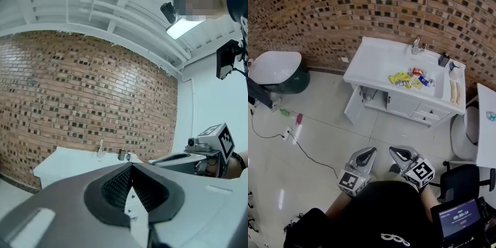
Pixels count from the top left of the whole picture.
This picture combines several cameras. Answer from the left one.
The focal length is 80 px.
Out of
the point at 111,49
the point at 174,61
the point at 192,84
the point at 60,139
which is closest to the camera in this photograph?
the point at 60,139

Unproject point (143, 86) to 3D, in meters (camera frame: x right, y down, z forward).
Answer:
(0.310, -0.595, 1.237)

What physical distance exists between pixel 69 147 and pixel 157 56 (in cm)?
195.3

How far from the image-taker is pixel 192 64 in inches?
48.18

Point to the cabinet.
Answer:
(68, 164)

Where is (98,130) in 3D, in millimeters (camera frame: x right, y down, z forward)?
(-320, 88, 1008)

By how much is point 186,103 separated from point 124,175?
1.82 metres

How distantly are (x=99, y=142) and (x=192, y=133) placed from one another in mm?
1486

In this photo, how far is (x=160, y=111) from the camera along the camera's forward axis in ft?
4.48

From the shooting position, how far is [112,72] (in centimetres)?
105.3

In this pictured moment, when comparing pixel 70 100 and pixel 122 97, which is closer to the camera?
pixel 70 100

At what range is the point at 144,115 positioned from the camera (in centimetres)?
124.3

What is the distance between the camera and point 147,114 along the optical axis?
1.26 meters

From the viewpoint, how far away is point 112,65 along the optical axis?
3.453 feet

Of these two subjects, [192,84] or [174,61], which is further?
[174,61]

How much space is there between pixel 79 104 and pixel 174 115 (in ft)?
5.51

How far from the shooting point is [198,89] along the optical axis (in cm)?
111.6

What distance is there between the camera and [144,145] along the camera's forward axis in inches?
49.38
